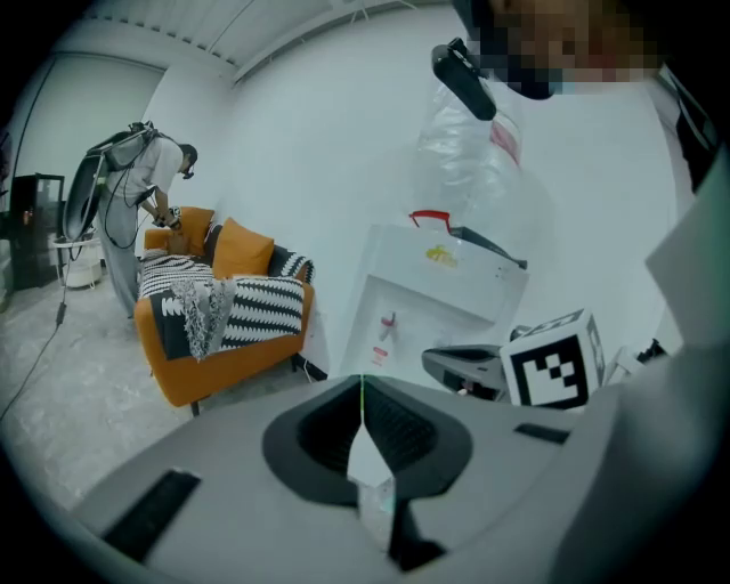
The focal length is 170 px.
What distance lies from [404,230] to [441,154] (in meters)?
0.189

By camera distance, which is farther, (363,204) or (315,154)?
(315,154)

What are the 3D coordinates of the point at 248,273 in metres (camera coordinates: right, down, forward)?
(-0.559, -0.088, 0.725)

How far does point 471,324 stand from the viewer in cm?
27.5

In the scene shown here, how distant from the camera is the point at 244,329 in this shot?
1.551ft

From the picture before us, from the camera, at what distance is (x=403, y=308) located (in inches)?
13.07

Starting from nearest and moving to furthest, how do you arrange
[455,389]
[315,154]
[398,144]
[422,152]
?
[455,389]
[422,152]
[398,144]
[315,154]

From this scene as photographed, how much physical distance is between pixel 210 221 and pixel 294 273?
1.488 m

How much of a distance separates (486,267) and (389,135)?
0.724m

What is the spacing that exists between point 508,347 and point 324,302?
752mm

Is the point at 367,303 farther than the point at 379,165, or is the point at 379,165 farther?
the point at 379,165

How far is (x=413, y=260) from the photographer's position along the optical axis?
281 millimetres

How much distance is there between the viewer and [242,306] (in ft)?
1.526

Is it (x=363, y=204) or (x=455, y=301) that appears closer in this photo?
(x=455, y=301)

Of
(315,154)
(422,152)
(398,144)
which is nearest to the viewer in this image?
(422,152)

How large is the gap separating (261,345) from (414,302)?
60.8cm

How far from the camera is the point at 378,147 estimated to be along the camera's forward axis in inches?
24.01

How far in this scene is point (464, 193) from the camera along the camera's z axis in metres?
0.272

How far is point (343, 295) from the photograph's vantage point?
743 mm

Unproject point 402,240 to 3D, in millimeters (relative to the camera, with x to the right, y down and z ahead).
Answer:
(63, -88, 284)

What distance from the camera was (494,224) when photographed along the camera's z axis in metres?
0.277

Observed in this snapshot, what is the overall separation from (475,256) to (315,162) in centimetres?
91.4

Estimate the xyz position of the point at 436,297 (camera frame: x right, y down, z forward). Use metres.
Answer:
(0.117, 0.009, 0.273)
